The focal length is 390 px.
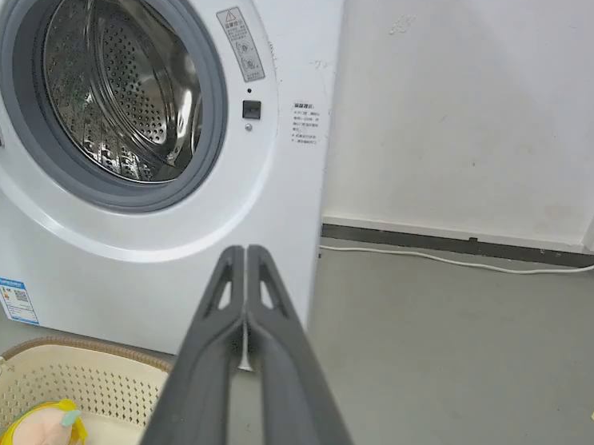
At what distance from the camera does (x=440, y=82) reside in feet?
3.077

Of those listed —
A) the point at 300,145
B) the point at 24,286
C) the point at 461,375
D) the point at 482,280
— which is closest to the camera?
the point at 300,145

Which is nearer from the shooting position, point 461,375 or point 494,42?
point 461,375

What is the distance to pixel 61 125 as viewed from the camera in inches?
23.70

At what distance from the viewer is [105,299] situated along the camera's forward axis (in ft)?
2.127

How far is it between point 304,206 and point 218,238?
0.443ft

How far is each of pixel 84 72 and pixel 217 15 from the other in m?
0.365

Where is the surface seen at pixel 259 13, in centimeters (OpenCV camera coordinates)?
(-4.0, -22.0, 41.7)

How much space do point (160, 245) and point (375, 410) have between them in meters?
0.456

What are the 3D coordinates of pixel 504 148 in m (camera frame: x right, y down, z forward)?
(0.476, -0.170, 0.990)

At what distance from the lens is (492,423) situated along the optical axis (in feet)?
2.236

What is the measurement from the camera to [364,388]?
71.9cm

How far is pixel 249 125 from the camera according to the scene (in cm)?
49.0

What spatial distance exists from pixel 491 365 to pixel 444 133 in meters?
0.522

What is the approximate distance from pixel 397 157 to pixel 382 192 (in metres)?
0.100

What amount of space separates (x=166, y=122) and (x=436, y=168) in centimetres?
66.4

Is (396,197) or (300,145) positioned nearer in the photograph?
(300,145)

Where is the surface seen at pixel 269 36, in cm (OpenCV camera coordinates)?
(-3.1, -19.9, 42.4)

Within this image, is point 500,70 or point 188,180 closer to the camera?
point 188,180

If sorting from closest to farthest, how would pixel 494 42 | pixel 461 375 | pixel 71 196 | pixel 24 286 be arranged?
1. pixel 71 196
2. pixel 24 286
3. pixel 461 375
4. pixel 494 42

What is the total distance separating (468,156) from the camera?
100.9cm

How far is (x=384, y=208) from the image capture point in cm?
110.2

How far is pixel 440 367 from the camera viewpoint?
781 millimetres
